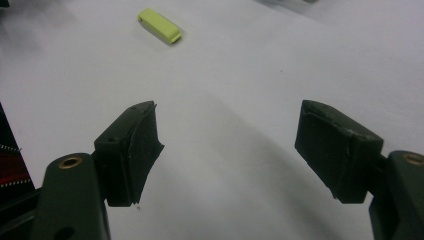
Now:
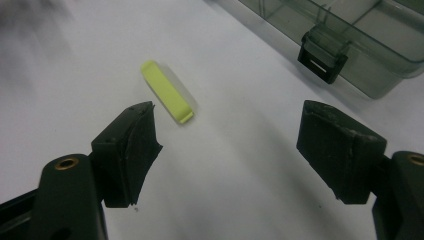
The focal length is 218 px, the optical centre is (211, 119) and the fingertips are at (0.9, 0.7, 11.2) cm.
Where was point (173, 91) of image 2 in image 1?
[164, 21]
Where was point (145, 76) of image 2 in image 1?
[141, 17]
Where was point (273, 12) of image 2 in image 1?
out of view
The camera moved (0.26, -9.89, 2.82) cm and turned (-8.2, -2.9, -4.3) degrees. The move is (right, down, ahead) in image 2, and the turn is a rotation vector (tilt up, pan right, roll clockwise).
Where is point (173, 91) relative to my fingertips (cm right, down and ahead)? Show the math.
In image 1: (164, 21)
Lens distortion: small
Corrected for the turn = (164, 21) rotated by (8.2, 2.9, 4.3) degrees = (181, -21)
Disparity in y = -21 - 91 = -112 px
Pixels from centre = -21 - 119 = -140 px
Depth = (focal length * move down - pixels from centre * move ahead) / disparity = (218 * (-9.89) - (-140) * 2.82) / (-112) = (-2156.02 - (-394.8)) / (-112) = -1761.22 / (-112) = 15.7 cm
Right of the camera = (x - centre x) * depth / focal length = (173 - 211) * 15.7 / 218 = -2.7 cm
Down from the camera = (y - centre y) * depth / focal length = (91 - 119) * 15.7 / 218 = -2.0 cm
Offset = (right, down, depth) - fingertips = (-2.7, -2.0, 15.7) - (0.9, 0.7, 11.2) = (-3.6, -2.7, 4.5) cm
Between the fingers? no
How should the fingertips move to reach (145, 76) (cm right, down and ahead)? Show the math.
In image 1: (141, 17)
Lens distortion: small
Corrected for the turn = (141, 17) rotated by (8.2, 2.9, 4.3) degrees = (157, -27)
Disparity in y = -27 - 76 = -103 px
Pixels from centre = -27 - 119 = -146 px
Depth = (focal length * move down - pixels from centre * move ahead) / disparity = (218 * (-9.89) - (-146) * 2.82) / (-103) = (-2156.02 - (-411.72)) / (-103) = -1744.3 / (-103) = 16.9 cm
Right of the camera = (x - centre x) * depth / focal length = (145 - 211) * 16.9 / 218 = -5.1 cm
Down from the camera = (y - centre y) * depth / focal length = (76 - 119) * 16.9 / 218 = -3.3 cm
Offset = (right, down, depth) - fingertips = (-5.1, -3.3, 16.9) - (0.9, 0.7, 11.2) = (-6.0, -4.0, 5.7) cm
Between the fingers? no
